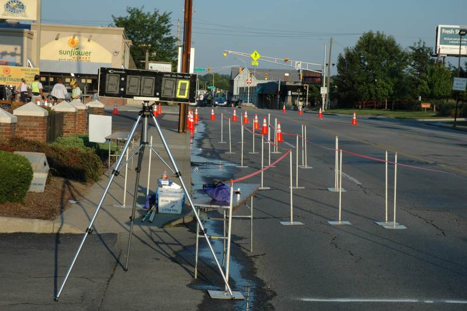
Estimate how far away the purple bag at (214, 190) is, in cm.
690.2
